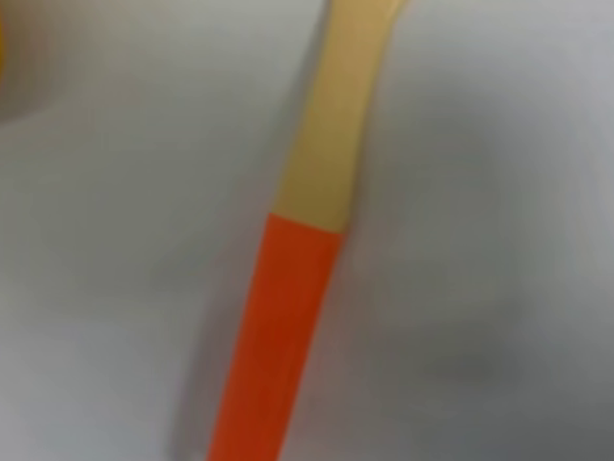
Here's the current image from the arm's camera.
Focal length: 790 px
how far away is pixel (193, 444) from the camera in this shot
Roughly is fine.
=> 7 inches
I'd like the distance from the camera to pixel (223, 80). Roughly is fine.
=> 6 inches
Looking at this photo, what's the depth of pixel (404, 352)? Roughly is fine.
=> 6 inches
